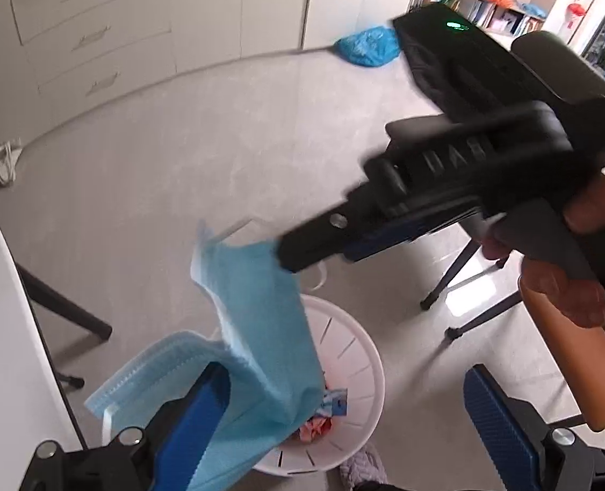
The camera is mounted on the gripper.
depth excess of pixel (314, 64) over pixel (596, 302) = 1.750 m
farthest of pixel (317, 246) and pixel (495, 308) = pixel (495, 308)
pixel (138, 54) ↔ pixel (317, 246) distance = 1.911 m
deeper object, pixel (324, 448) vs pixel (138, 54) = pixel (138, 54)
